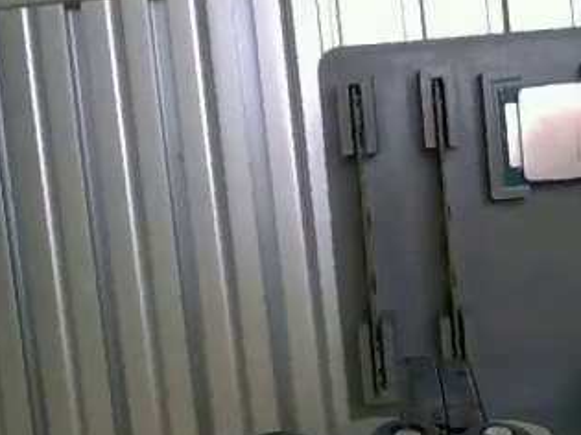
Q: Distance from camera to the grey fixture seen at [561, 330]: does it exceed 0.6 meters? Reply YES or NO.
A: NO
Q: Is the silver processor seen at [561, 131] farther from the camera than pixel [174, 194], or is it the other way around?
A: pixel [174, 194]
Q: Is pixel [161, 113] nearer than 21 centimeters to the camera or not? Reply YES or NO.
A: NO
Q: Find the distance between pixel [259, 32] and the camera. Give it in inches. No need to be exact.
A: 13 inches
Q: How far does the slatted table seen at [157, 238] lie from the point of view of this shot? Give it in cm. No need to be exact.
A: 36 centimeters
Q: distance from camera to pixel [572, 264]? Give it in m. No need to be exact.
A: 0.33 meters
